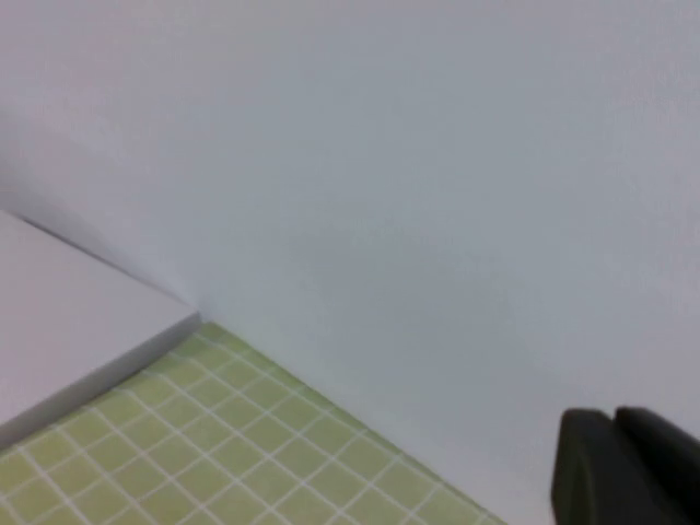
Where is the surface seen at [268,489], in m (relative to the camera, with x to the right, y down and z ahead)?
(-0.067, 0.202, 0.614)

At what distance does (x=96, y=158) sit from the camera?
2.612ft

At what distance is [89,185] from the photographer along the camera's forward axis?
847mm

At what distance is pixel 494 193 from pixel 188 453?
410 millimetres

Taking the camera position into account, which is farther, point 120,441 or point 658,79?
point 120,441

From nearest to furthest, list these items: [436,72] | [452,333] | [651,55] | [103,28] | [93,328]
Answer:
[651,55], [436,72], [452,333], [103,28], [93,328]

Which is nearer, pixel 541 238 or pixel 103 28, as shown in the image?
pixel 541 238

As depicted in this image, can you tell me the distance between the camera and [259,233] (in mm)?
638

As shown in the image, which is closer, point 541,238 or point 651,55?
point 651,55

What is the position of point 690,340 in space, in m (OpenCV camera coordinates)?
(0.204, 0.041, 0.389)

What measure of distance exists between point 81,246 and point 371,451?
56.1 cm

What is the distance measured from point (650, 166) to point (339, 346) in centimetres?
35.6

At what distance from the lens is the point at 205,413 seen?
70.3 cm

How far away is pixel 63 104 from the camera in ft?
2.575

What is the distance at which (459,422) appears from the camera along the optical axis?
1.872 feet

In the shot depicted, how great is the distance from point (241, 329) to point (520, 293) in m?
0.393

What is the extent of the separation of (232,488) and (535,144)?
417 millimetres

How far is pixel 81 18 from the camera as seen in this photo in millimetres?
666

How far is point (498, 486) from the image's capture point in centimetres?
57.4

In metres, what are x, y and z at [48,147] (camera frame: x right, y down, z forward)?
(-0.384, -0.163, 0.874)

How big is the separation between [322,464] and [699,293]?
1.259 feet

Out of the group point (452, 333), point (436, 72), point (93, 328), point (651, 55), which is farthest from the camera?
point (93, 328)

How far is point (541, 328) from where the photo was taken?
458mm
